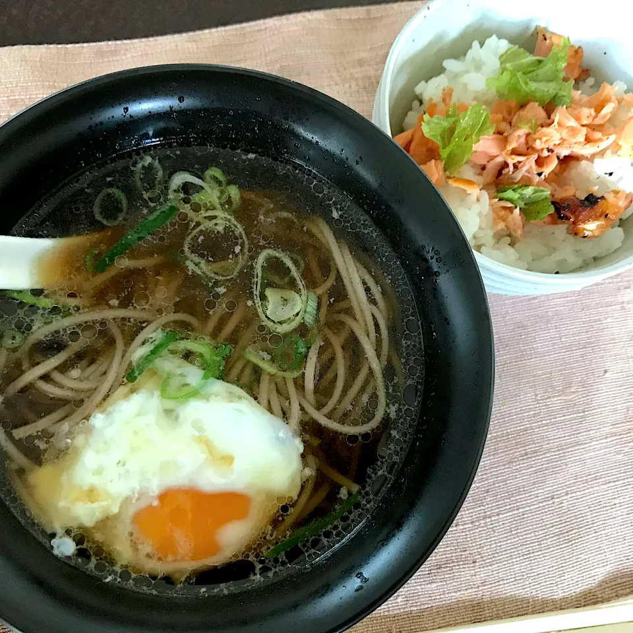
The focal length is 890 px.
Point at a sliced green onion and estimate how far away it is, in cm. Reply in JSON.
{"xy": [313, 528], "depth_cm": 29.9}
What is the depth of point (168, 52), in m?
0.395
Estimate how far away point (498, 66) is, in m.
0.373
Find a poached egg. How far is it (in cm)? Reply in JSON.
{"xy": [171, 476], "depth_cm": 30.1}
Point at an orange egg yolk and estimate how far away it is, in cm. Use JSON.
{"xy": [188, 522], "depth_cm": 30.1}
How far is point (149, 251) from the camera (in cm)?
32.1
